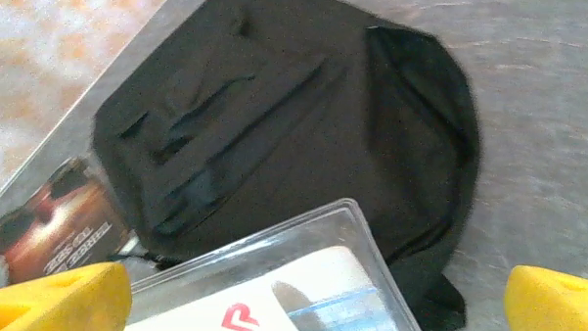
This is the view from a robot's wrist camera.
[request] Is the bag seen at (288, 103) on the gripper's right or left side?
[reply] left
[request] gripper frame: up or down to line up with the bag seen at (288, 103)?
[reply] down
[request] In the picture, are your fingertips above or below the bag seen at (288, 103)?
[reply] below
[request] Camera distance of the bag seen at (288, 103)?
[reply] 35.4cm
